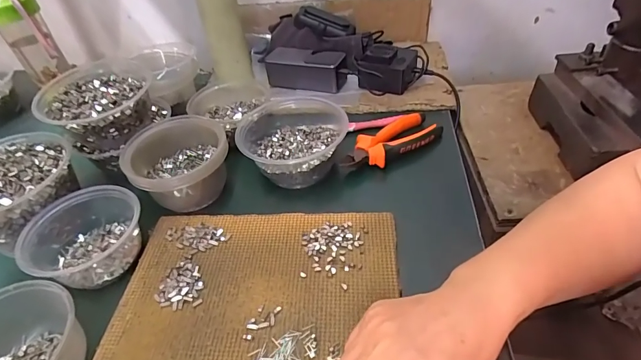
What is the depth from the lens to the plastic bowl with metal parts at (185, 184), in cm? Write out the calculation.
Opposite edges: (119, 164), (226, 164)
True size parallel to the image plane: about 12.9 cm
Apparent size = 226 - 119 = 107 px
Focal length: about 380 px
Depth = focal length * true size / apparent size = 380 * 12.9 / 107 = 45.8 cm
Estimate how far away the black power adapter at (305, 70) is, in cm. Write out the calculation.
Opposite edges: (265, 68), (347, 75)
True size parallel to the image plane: about 13.7 cm
Apparent size = sqrt((347 - 265)^2 + (75 - 68)^2) = 82 px
Depth = focal length * true size / apparent size = 380 * 13.7 / 82 = 63.5 cm
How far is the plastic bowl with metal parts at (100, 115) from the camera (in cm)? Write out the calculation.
Opposite edges: (35, 94), (119, 171)
True size parallel to the image plane: about 14.9 cm
Apparent size = sqrt((119 - 35)^2 + (171 - 94)^2) = 114 px
Depth = focal length * true size / apparent size = 380 * 14.9 / 114 = 49.7 cm
